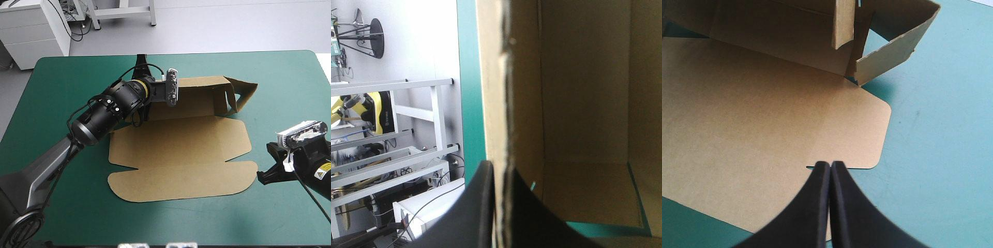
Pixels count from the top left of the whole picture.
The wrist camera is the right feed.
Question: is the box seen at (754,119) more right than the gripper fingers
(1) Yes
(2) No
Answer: 2

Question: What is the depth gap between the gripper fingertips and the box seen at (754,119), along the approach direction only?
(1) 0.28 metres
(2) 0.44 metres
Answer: 1

